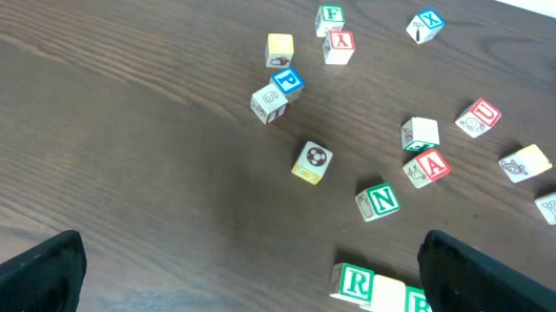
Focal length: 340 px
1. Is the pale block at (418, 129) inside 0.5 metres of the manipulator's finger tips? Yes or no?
Yes.
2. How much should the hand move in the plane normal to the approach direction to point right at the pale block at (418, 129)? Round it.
19 centimetres right and 10 centimetres down.
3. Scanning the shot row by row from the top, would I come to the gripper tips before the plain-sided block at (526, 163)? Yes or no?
No.
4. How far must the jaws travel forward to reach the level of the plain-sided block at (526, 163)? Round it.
25 centimetres.
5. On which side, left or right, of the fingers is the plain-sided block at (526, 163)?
Right.
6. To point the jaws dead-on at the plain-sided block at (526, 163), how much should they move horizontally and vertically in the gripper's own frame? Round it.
31 centimetres right and 13 centimetres down.
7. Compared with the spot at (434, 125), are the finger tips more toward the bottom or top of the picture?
Bottom.
